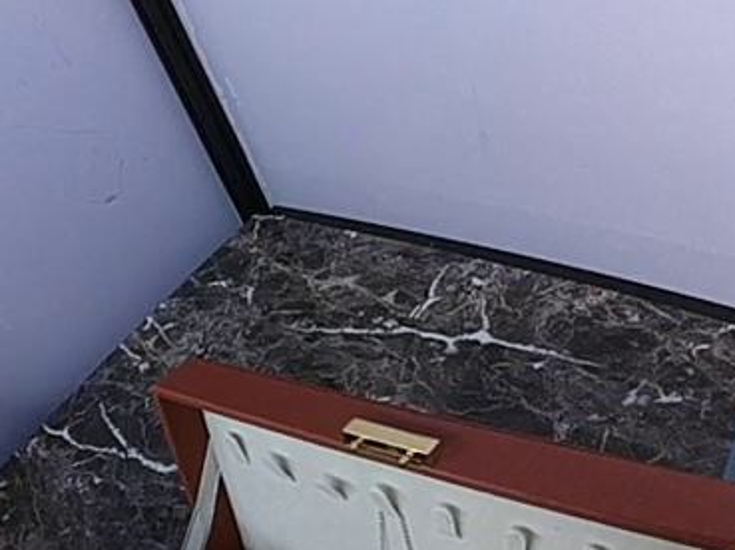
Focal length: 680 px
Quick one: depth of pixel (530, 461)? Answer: Maybe 0.204 m.
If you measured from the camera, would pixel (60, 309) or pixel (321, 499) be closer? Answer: Pixel (321, 499) is nearer.
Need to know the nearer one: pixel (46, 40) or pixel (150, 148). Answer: It looks like pixel (46, 40) is nearer.
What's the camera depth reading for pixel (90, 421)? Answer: 0.607 m from the camera.
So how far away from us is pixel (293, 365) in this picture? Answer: I'd estimate 0.584 m.
